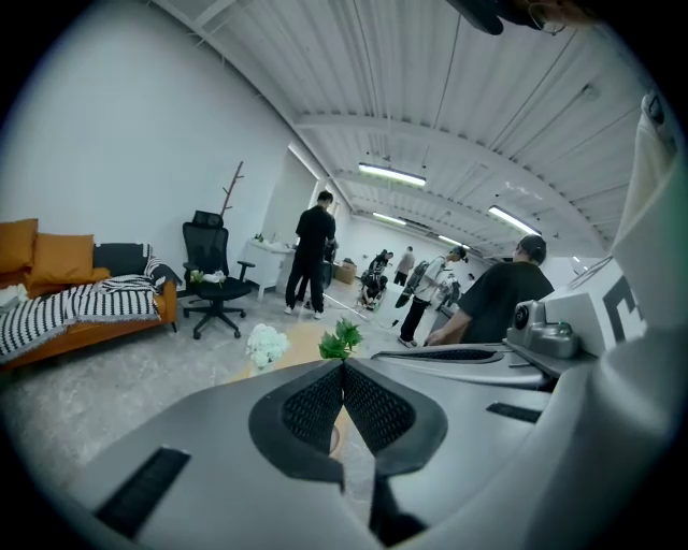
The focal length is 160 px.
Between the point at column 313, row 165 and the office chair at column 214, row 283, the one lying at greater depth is the point at column 313, row 165.
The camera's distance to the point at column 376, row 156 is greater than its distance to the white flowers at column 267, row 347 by two hundred sixteen centimetres.
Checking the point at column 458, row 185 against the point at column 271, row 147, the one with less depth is the point at column 271, row 147.
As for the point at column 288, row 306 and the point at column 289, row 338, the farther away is the point at column 288, row 306.
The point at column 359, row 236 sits five hundred nineteen centimetres from the camera.
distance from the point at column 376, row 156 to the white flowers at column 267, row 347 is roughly three hundred thirty-five centimetres
